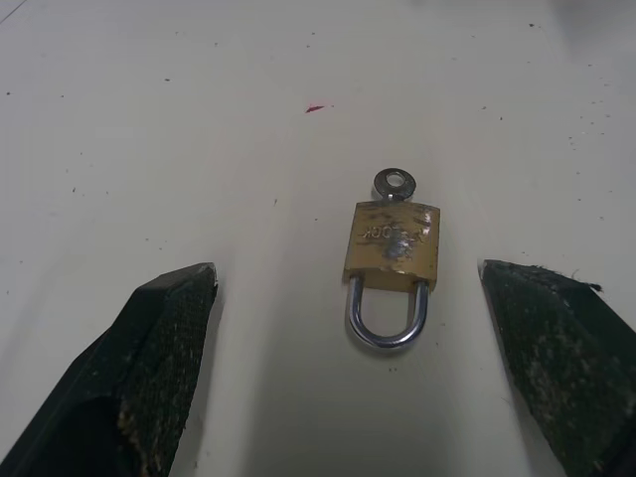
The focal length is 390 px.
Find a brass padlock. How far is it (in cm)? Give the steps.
Position in the image: (394, 240)
Endpoints: (348, 251), (436, 267)
Span in pixels = sqrt((436 - 348)^2 + (267 - 251)^2) = 89 px
Actual span ≈ 2.2 cm
Distance = focal length * actual span / span in pixels = 390 * 2.2 / 89 = 9.6 cm
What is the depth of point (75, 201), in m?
0.136
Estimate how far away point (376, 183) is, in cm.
11.6
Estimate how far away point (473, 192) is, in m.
0.117
